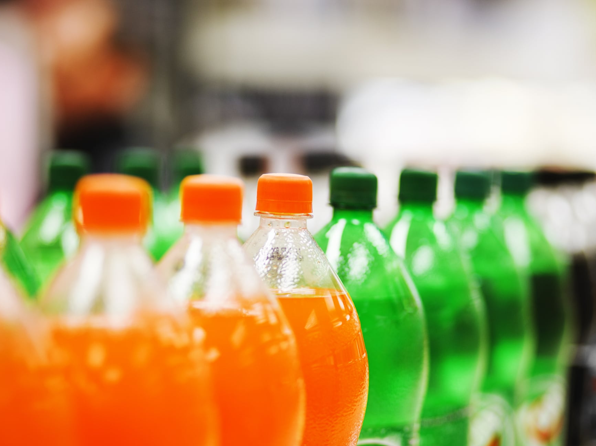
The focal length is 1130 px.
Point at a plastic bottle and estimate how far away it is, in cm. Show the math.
Location: (55, 216)
Endpoints: (41, 284), (71, 151)
Size in pixels = sqrt((71 - 41)^2 + (284 - 151)^2) = 136 px
Physical size: about 10.0 cm
Depth = focal length * physical size / size in pixels = 1130 * 10.0 / 136 = 83.1 cm
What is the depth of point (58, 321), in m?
0.477
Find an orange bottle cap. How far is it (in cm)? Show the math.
Location: (112, 203)
Endpoints: (76, 202), (151, 205)
Size in pixels = sqrt((151 - 76)^2 + (205 - 202)^2) = 75 px
Physical size: about 3.1 cm
Depth = focal length * physical size / size in pixels = 1130 * 3.1 / 75 = 46.7 cm
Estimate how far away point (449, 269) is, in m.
0.789
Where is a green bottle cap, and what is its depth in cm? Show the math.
Location: (352, 188)
Endpoints: (330, 181), (376, 196)
Size in pixels = sqrt((376 - 330)^2 + (196 - 181)^2) = 48 px
Physical size: about 2.8 cm
Depth = focal length * physical size / size in pixels = 1130 * 2.8 / 48 = 65.9 cm
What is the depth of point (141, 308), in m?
0.484
